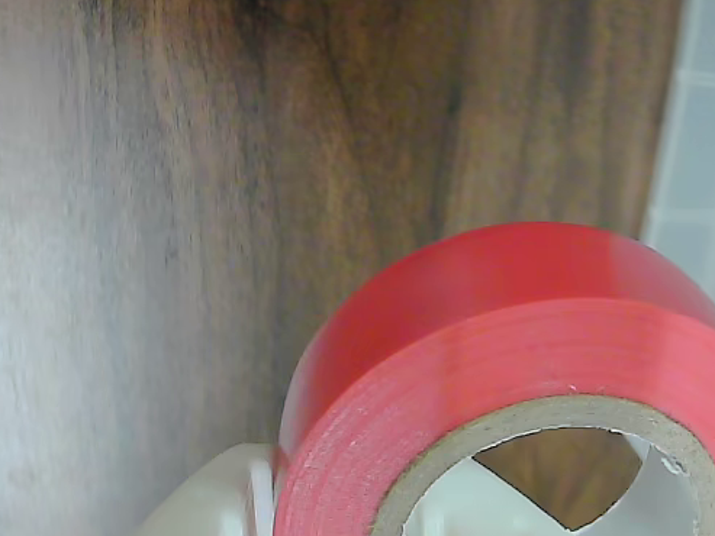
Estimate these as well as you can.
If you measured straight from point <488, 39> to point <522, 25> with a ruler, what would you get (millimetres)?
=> 11 millimetres
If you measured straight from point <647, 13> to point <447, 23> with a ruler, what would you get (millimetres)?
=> 63 millimetres
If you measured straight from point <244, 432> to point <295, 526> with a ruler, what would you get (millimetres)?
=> 95 millimetres
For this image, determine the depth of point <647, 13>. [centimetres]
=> 16.2 centimetres
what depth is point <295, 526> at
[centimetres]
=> 9.4 centimetres
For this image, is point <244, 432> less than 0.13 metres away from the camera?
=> no
